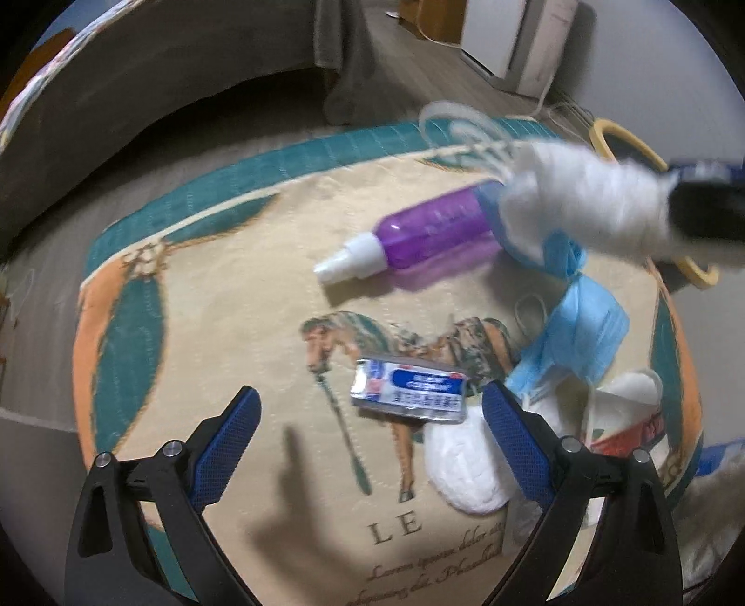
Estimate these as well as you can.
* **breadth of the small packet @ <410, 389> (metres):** 0.026
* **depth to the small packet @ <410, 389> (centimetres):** 13.1
